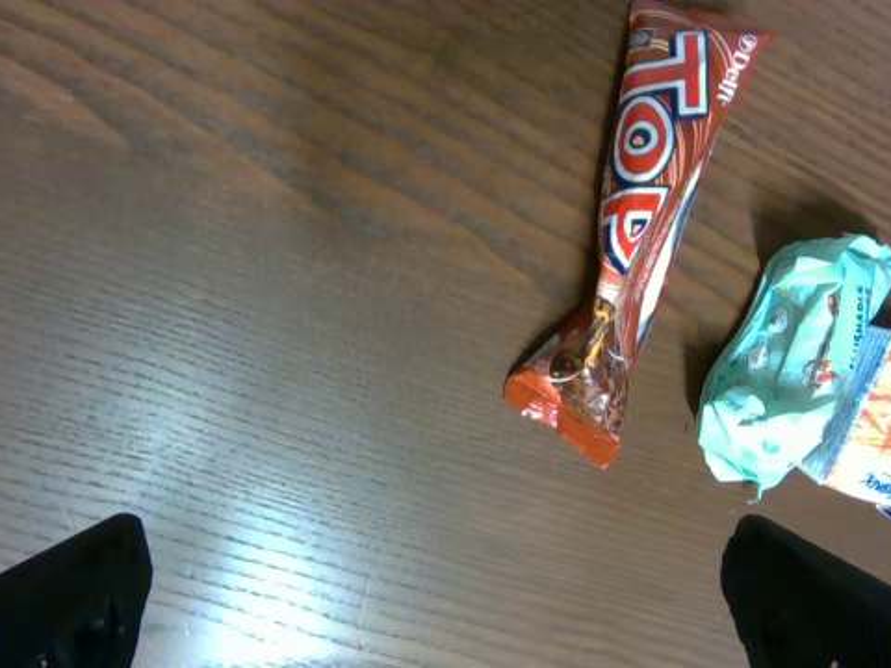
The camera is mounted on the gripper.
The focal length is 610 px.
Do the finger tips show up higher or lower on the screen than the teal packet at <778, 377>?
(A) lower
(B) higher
(A)
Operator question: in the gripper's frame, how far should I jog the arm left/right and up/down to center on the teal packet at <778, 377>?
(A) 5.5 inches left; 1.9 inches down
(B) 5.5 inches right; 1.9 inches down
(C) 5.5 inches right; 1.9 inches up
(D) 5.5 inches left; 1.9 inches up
(B)
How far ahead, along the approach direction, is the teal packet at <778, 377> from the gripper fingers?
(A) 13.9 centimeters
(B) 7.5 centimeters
(A)
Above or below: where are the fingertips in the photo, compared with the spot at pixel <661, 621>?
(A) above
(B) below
(A)
